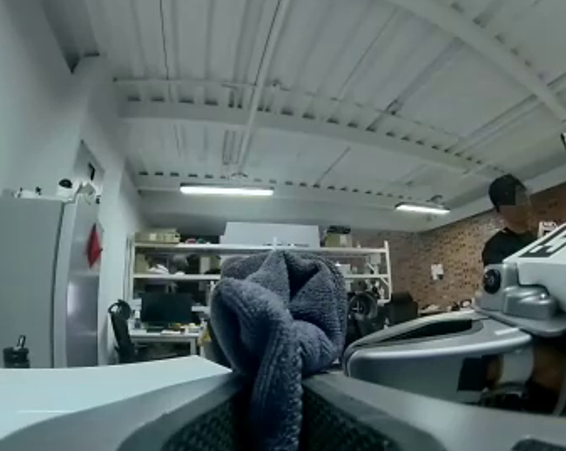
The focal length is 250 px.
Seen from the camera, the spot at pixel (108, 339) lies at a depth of 6.4 feet.
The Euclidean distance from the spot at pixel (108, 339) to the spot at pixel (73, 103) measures 6.6 feet.
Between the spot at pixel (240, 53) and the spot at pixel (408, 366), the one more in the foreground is the spot at pixel (408, 366).
